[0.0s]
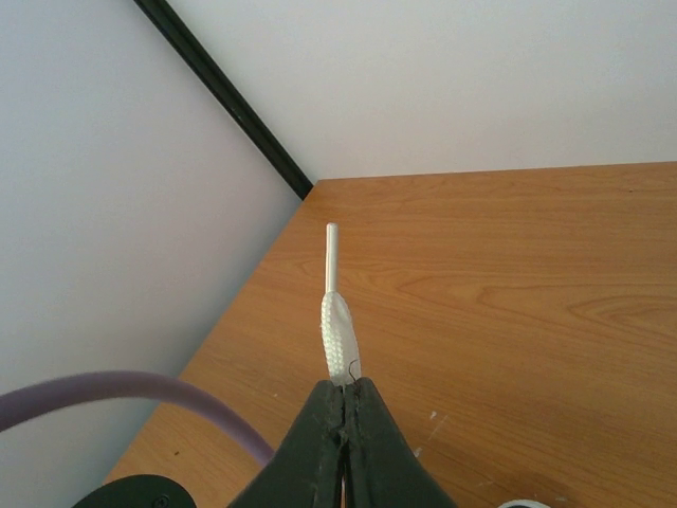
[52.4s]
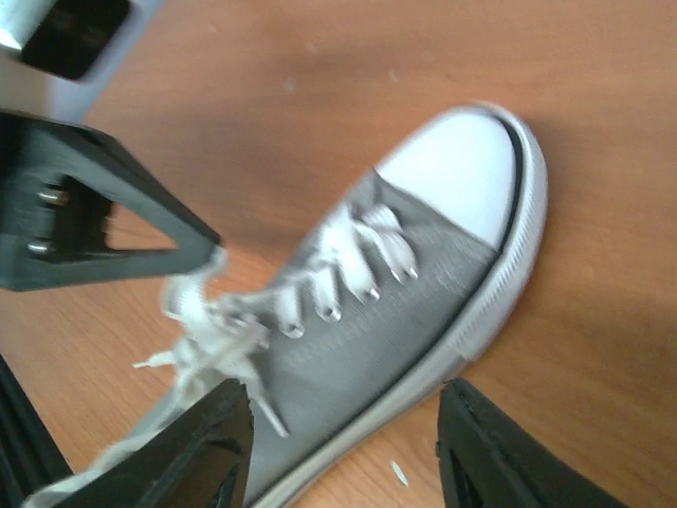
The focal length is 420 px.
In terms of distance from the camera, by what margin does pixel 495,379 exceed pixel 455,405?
Around 3.5 inches deeper.
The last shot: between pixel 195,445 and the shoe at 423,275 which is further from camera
My answer is the shoe at 423,275.
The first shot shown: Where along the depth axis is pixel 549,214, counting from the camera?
Roughly 18.7 inches from the viewpoint.
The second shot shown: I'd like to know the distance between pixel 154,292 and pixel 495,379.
Close to 9.9 inches.
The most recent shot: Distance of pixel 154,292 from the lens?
12.3 inches, roughly.
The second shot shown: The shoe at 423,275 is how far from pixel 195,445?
roughly 4.4 inches
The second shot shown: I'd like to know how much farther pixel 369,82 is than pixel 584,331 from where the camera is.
5.1 inches, approximately.
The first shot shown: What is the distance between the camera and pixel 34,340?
Roughly 22.2 inches.
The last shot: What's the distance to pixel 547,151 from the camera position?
I'd estimate 7.7 inches.
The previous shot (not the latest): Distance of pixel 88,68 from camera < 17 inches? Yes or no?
No
